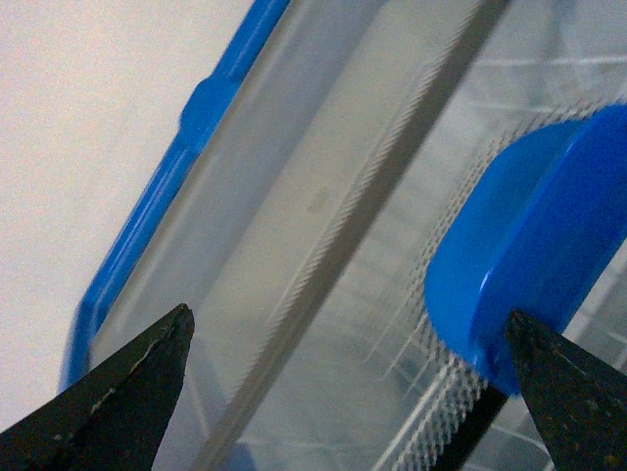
Compute the norm of the vector from the handle at 538,236 to the spot at pixel 108,279. (in cm)
Answer:
35.9
Which one is more distant from the lens: the spot at pixel 163,422 or the spot at pixel 143,78?
Answer:
spot at pixel 143,78
Which is closer to where the photo was taken from, the spot at pixel 108,279 or the handle at 538,236?
Answer:
handle at 538,236
For the spot at pixel 563,388 and the spot at pixel 142,207, which is farther from the camera?
Answer:
spot at pixel 142,207
For the log: distance between the spot at pixel 490,349 and the spot at pixel 120,244 in cm?
Answer:
33.7
the spot at pixel 490,349 or the spot at pixel 120,244 nearer to camera
Answer:
spot at pixel 490,349
what is distance between the spot at pixel 142,207 and the spot at pixel 143,78
(in cm)
Answer:
11.5
Estimate the real-world distance between the spot at pixel 563,388 and the spot at pixel 163,422. (in cm)
Answer:
8.6
